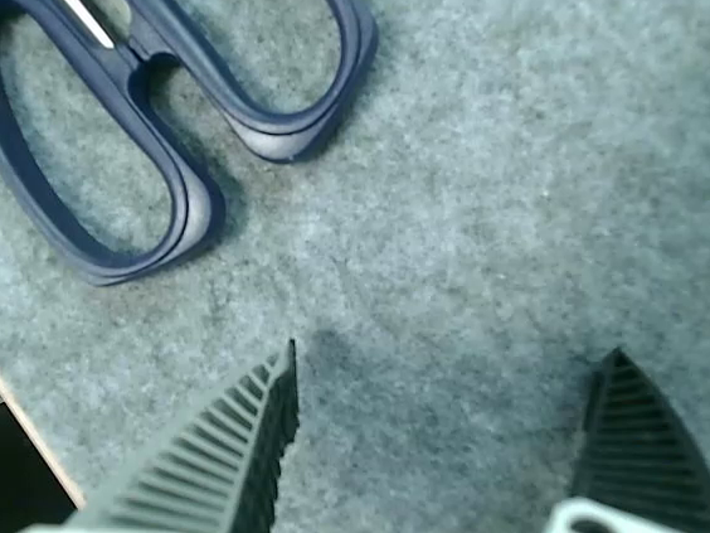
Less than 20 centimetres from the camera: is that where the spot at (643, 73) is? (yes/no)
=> yes
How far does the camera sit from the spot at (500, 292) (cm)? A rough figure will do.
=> 11
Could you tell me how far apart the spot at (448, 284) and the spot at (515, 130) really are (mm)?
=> 33
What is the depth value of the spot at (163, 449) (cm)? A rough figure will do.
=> 9
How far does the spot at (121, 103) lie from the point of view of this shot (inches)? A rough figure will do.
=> 4
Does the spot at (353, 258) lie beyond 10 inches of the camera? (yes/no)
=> no
